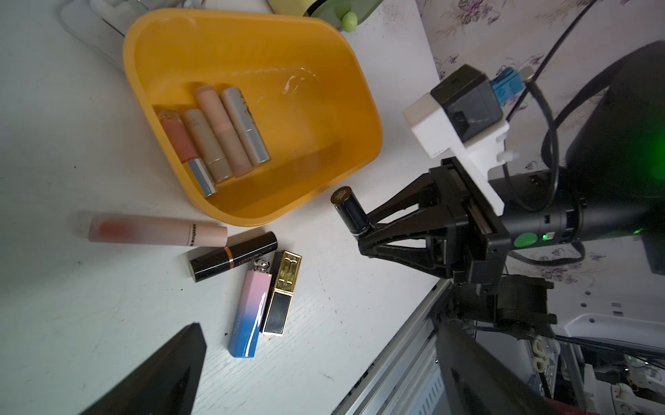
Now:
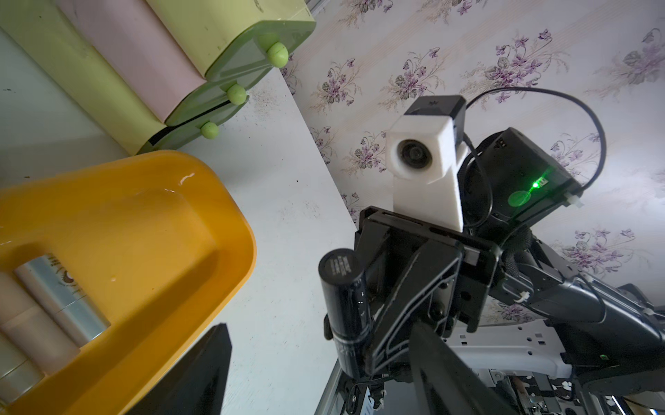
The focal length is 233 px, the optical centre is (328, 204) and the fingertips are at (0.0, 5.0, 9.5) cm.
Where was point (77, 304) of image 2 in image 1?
[253, 132]
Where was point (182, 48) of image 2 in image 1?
out of view
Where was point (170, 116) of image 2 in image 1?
out of view
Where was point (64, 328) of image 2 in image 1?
[245, 147]
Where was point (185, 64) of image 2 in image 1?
out of view
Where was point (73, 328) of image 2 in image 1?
[250, 149]
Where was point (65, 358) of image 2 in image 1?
[245, 168]
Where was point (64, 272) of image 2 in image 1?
[247, 106]
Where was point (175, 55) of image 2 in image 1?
out of view
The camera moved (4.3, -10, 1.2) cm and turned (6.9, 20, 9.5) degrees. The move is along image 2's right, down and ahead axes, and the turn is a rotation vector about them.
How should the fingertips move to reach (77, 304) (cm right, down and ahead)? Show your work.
Match in image 1: (253, 132)
Lens distortion: small, but non-square pixels can throw off triangulation
Depth by eye ≈ 19.3 cm
Right of the camera ≈ -20.8 cm
Down from the camera ≈ 7.8 cm
Offset = (right, down, depth) - fingertips = (-20.8, 7.8, 19.3) - (0.0, 5.0, 9.5) = (-20.8, 2.8, 9.8) cm
Would the fingertips close on that exact spot? no
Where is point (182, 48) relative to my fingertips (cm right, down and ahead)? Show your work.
Match in image 1: out of view, so can't triangulate
Depth by eye ≈ 20.3 cm
Right of the camera ≈ -12.7 cm
Down from the camera ≈ -12.7 cm
Offset = (right, down, depth) - fingertips = (-12.7, -12.7, 20.3) - (0.0, 5.0, 9.5) = (-12.7, -17.7, 10.8) cm
Would the fingertips close on that exact spot? no
